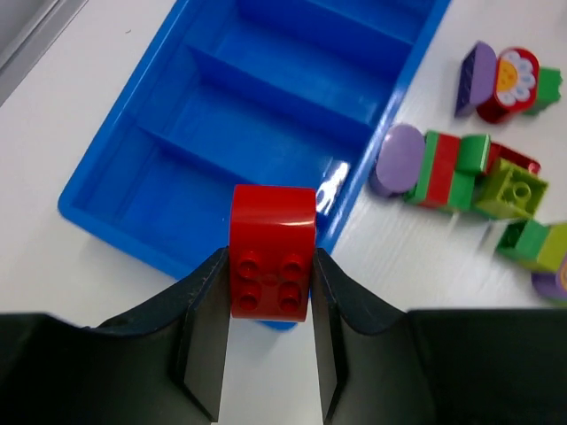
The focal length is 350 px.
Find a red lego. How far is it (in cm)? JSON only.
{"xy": [272, 219], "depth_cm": 12.9}
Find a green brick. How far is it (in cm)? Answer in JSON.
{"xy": [416, 195], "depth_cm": 30.1}
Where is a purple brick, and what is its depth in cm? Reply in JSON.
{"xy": [479, 65], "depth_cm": 31.5}
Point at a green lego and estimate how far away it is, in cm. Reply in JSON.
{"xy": [512, 192], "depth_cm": 27.0}
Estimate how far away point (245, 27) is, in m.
0.358
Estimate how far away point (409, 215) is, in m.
0.328
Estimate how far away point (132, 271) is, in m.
0.329
